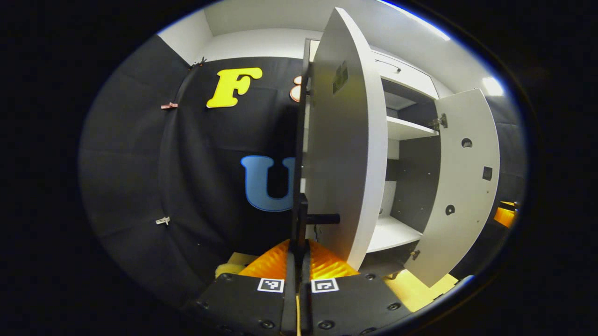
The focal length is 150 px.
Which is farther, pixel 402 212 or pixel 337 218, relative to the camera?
pixel 402 212

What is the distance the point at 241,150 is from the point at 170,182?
254mm

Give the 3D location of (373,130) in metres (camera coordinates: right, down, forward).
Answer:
(0.041, -0.025, 0.072)

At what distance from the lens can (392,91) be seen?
0.18m

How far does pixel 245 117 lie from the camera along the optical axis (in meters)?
0.34

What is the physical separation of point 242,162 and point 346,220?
0.32m

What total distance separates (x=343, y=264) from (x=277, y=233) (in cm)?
33.6

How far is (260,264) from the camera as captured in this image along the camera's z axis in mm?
79

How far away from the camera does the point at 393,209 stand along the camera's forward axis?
271mm

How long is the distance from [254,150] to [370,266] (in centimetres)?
38.5

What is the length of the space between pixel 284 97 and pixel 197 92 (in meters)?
0.27

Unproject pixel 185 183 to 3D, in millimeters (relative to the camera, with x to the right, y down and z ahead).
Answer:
(-317, 43, 331)

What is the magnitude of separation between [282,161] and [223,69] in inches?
15.10

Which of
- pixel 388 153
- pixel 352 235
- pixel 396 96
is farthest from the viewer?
pixel 388 153

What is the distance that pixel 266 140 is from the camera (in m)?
0.36

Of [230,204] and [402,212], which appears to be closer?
[402,212]

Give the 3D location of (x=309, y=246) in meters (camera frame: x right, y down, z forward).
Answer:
(0.009, 0.069, 0.105)

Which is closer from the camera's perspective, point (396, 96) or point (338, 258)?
point (338, 258)

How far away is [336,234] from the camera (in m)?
0.10

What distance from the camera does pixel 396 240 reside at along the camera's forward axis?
170mm

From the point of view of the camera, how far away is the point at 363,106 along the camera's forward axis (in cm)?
7.4

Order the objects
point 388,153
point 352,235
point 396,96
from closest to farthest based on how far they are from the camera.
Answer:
1. point 352,235
2. point 396,96
3. point 388,153

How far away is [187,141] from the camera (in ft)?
1.06
